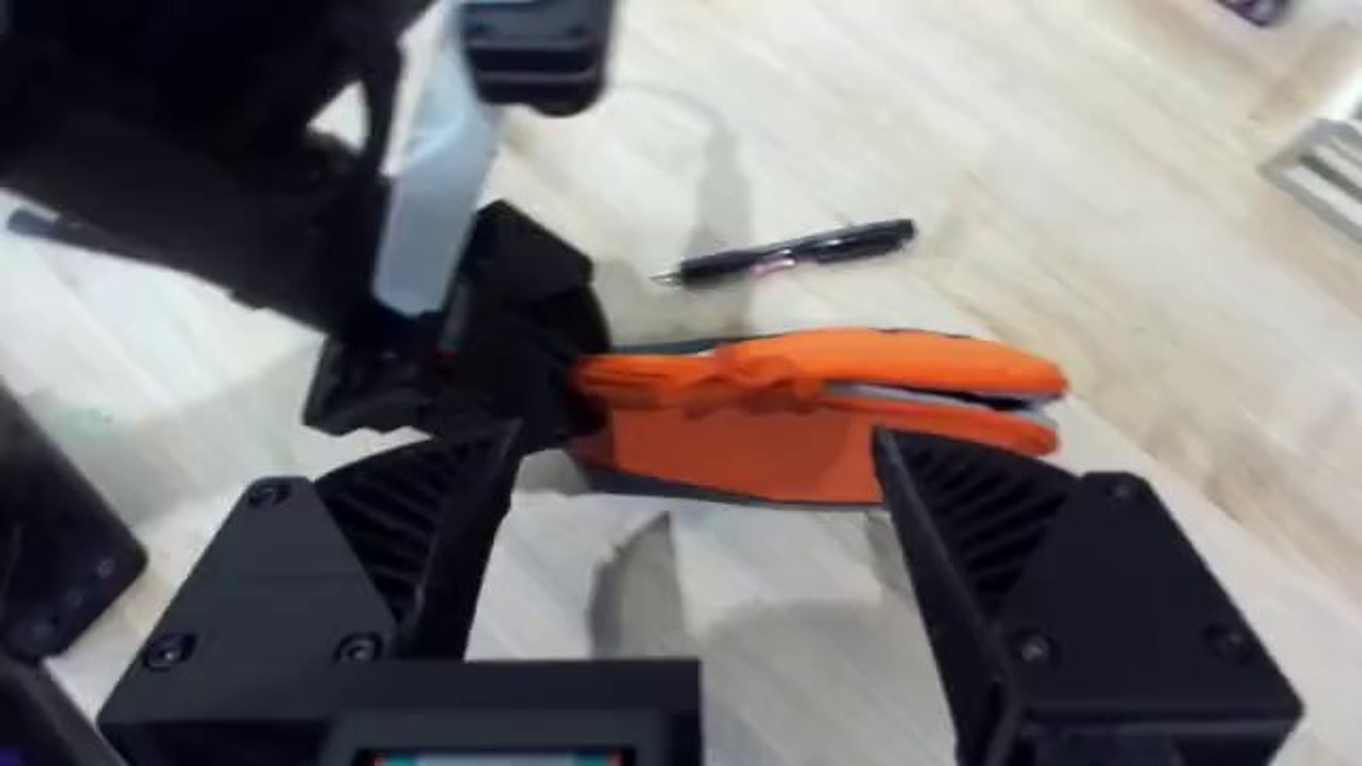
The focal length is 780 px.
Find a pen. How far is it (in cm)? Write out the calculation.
Position in the image: (867, 241)
Endpoints: (654, 279), (914, 232)
Size in pixels = sqrt((914 - 654)^2 + (279 - 232)^2) = 264 px
Real size: about 14.1 cm
Depth = focal length * real size / size in pixels = 780 * 14.1 / 264 = 41.7 cm
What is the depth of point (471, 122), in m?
0.174
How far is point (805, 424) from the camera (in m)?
0.328
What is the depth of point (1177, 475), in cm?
38.5
